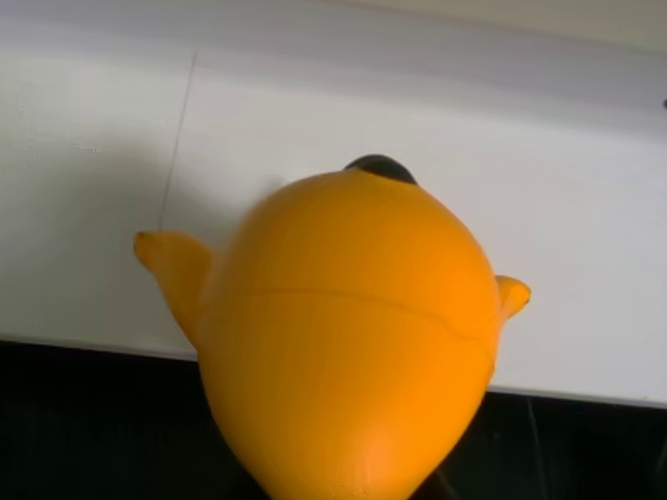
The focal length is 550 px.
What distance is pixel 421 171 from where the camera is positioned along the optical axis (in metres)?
0.270

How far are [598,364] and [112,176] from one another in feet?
0.755

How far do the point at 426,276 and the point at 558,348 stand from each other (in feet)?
0.617

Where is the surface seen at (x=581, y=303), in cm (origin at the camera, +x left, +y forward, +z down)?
(-11.3, 25.3, 2.4)

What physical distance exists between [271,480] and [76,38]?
0.273 meters

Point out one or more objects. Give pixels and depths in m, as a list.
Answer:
- duck (345, 355): 0.071 m
- shelf floor (657, 279): 0.266 m

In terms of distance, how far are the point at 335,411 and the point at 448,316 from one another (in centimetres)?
2.1

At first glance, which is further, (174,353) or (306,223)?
(174,353)

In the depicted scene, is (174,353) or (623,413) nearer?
(174,353)

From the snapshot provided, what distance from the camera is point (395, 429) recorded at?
0.070 m

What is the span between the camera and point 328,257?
0.252 feet

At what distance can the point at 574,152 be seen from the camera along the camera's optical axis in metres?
0.292

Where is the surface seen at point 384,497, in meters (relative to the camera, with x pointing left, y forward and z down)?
(-0.006, 0.068, 0.031)

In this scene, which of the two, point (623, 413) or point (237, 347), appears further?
point (623, 413)

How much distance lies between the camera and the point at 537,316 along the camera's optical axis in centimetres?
24.6

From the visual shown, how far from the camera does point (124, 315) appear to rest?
0.709ft

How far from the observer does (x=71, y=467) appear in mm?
268

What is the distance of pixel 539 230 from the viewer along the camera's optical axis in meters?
0.267
